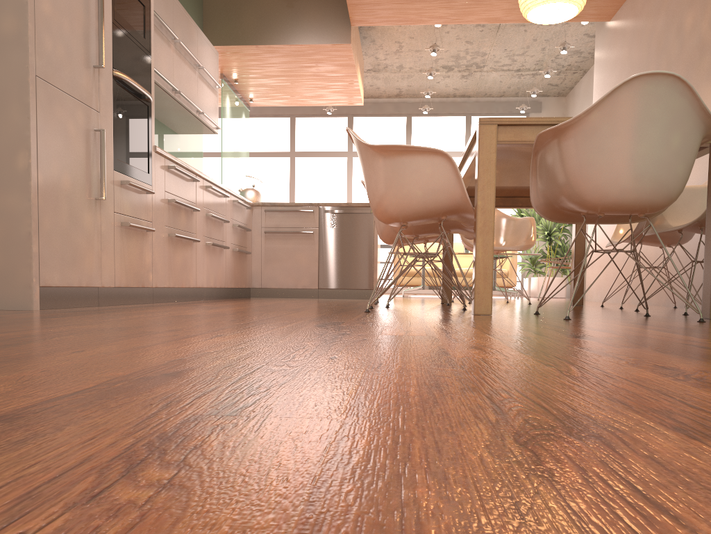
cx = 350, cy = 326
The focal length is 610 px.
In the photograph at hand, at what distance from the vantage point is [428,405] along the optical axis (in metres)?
0.56

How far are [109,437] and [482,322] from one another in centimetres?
169

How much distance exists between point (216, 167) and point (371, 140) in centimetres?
280

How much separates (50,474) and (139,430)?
0.11m

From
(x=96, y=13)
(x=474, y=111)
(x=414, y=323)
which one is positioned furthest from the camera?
(x=474, y=111)

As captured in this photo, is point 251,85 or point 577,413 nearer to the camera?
point 577,413

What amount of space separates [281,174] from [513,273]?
4541 millimetres

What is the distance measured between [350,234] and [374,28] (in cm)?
359

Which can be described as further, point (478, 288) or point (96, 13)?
point (96, 13)

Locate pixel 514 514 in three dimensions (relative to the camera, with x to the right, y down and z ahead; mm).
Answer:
(77, 88, 288)

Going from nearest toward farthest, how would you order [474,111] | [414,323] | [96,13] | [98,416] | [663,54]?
[98,416] → [414,323] → [96,13] → [663,54] → [474,111]

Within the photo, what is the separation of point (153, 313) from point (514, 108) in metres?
9.65

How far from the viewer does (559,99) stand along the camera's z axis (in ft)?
34.2

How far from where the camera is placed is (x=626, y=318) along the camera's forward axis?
2428 millimetres

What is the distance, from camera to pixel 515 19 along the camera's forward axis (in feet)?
20.0

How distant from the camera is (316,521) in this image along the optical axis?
277 mm

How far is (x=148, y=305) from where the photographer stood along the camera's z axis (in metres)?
3.15

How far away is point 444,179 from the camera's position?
2.64m

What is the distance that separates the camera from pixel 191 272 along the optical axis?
13.6 feet

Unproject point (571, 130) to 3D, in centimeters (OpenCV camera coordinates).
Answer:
(82, -73, 228)

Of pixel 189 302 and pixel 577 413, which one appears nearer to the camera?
pixel 577 413

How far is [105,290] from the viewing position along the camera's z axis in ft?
9.76

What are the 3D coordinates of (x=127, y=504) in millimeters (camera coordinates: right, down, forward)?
(-108, 85, 295)
